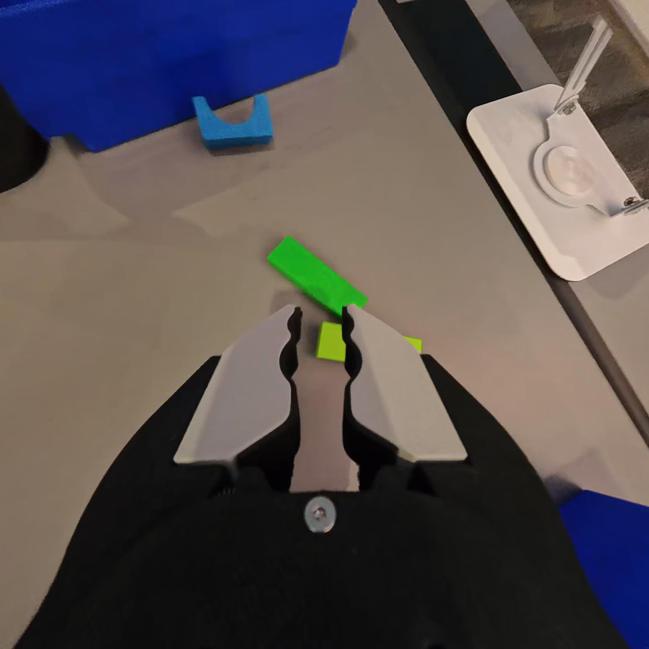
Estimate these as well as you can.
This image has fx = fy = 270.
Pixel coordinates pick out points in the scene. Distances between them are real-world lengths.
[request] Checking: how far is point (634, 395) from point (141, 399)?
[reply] 462 mm
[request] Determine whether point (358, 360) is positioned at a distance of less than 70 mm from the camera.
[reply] No
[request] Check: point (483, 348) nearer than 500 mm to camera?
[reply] Yes
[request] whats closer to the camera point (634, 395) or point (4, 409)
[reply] Point (4, 409)
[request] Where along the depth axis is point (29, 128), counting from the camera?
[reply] 222 mm
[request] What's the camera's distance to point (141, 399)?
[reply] 211 mm
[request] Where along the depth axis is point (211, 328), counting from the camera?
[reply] 229 mm
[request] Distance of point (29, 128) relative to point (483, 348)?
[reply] 436 mm
